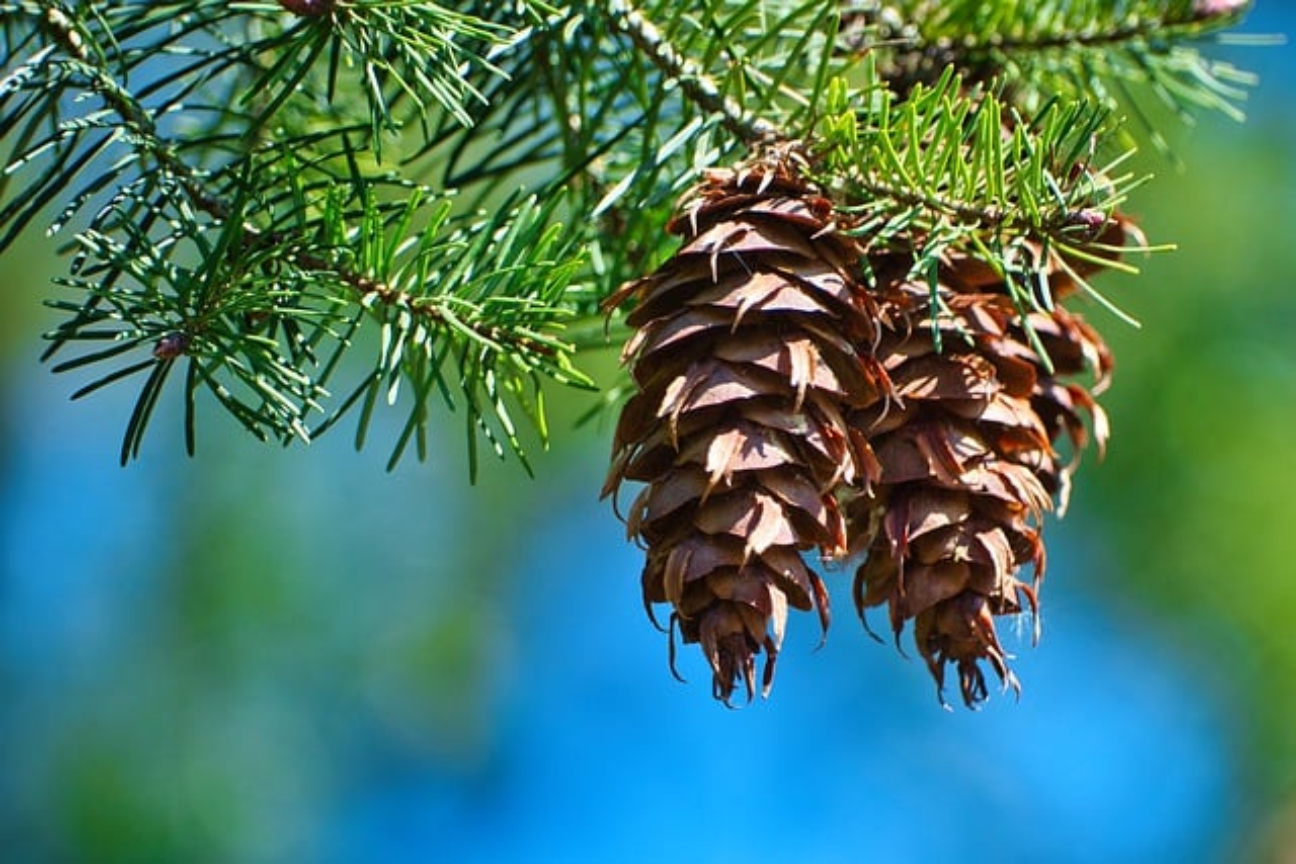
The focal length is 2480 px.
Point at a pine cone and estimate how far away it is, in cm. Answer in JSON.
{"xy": [746, 411], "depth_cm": 35.6}
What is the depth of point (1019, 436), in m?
0.375
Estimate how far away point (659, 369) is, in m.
0.367
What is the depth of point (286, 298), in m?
0.361
